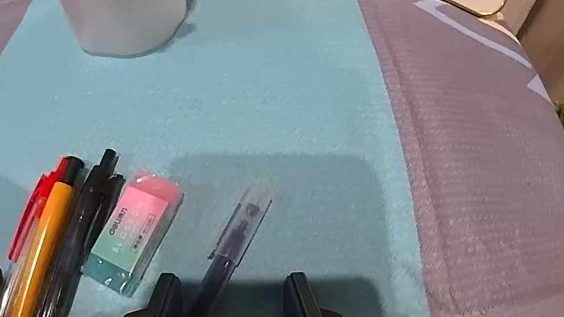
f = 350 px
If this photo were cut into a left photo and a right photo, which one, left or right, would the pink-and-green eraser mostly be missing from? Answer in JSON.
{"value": "right"}
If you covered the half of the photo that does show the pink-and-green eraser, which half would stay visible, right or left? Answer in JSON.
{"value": "right"}
